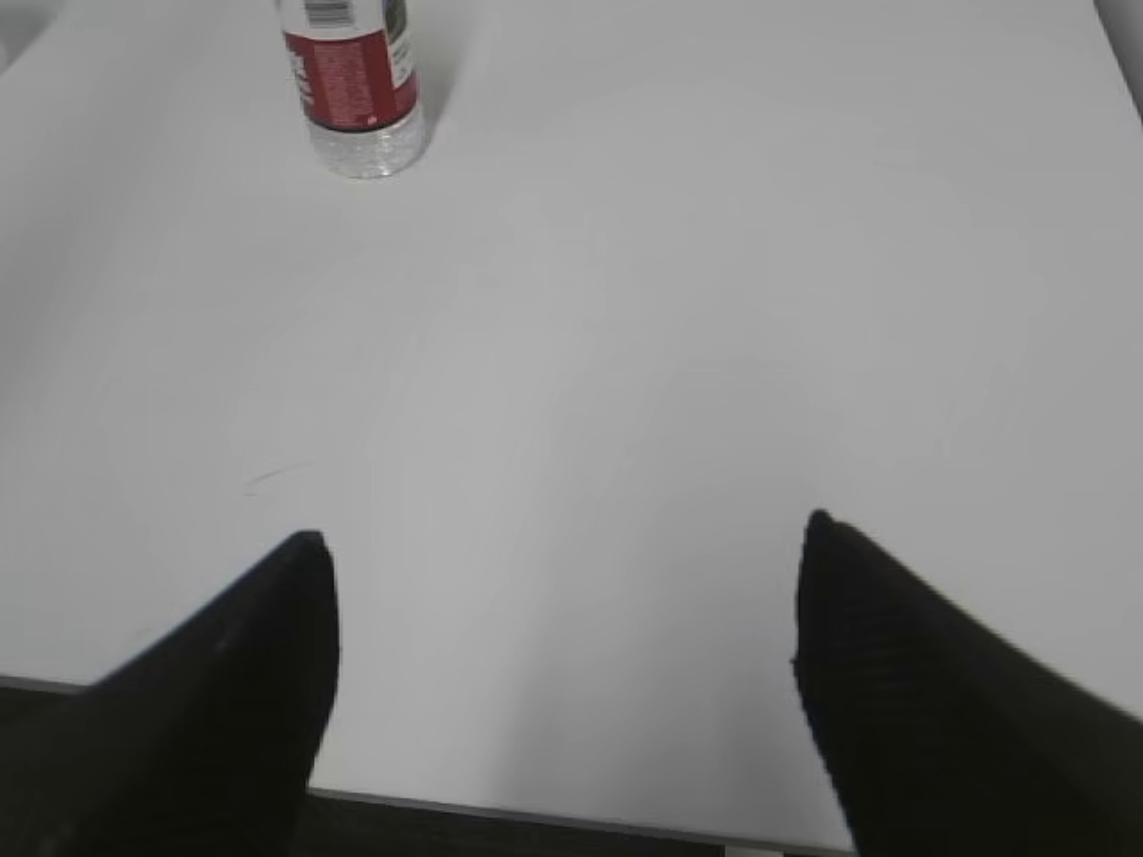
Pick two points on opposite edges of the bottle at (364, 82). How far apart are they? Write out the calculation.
True size ≈ 5.9 cm
Edges: (301, 93), (415, 75)
Size in pixels = √((415 − 301)² + (93 − 75)²) = 115 px
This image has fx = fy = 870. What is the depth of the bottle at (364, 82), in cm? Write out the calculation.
Depth = focal length × true size / size in pixels = 870 × 5.9 / 115 = 44.6 cm
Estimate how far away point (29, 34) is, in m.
0.57
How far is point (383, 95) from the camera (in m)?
0.46
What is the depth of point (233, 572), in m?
0.35
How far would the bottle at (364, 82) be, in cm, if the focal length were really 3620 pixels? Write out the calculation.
Depth = focal length × true size / size in pixels = 3620 × 5.9 / 115 = 185.7 cm
